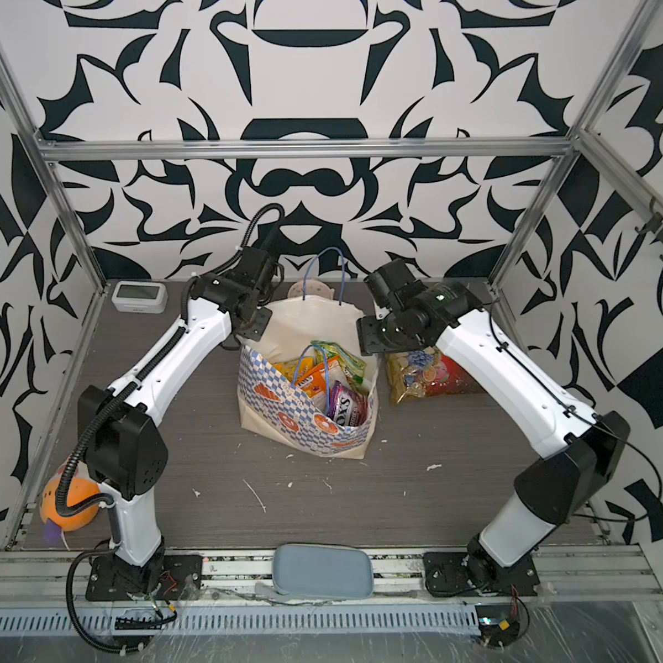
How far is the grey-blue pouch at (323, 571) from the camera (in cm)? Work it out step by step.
Actual size ≈ 18.3 cm
Endpoints: (271, 571), (375, 571)
Size in the image = 375 - 271 = 104 px
Focal length ≈ 420 px
Depth = focal length × actual size / size in the image = 420 × 18.3 / 104 = 73.9 cm
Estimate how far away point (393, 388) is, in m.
0.985
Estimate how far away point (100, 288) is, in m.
1.260
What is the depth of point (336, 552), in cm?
76.2
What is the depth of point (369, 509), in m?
0.837
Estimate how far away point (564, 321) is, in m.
0.993
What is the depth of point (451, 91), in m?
0.871
